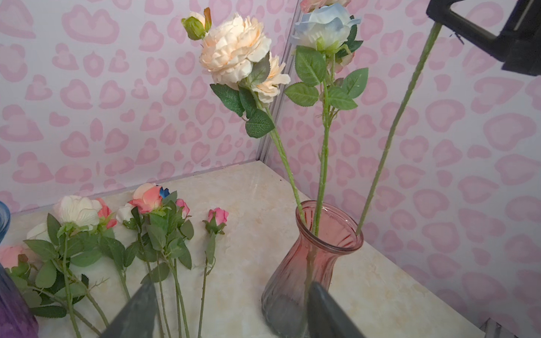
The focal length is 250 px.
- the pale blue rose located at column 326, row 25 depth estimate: 33.6 centimeters.
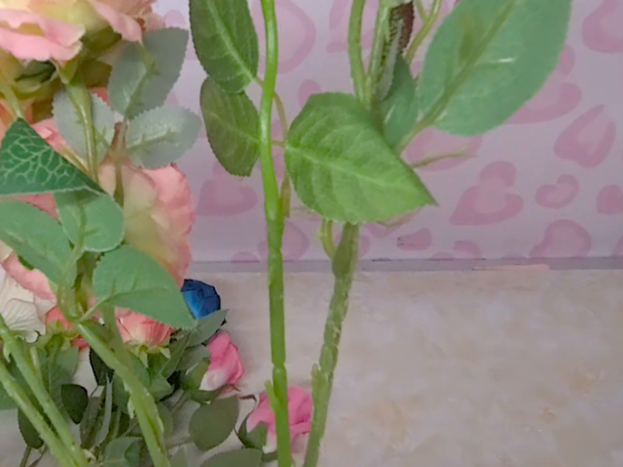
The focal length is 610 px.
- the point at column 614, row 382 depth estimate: 58.7 centimeters.
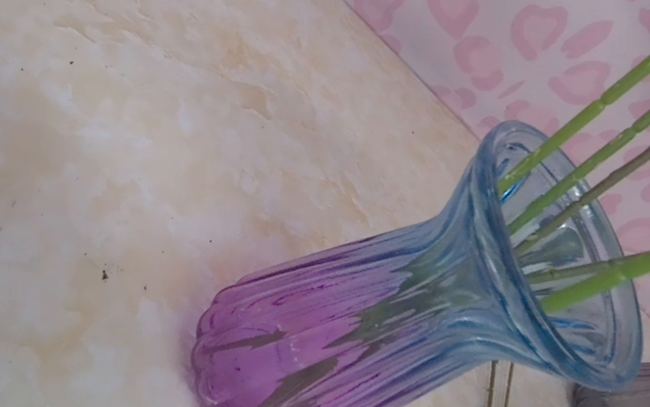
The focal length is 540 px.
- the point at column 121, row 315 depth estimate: 31.0 centimeters.
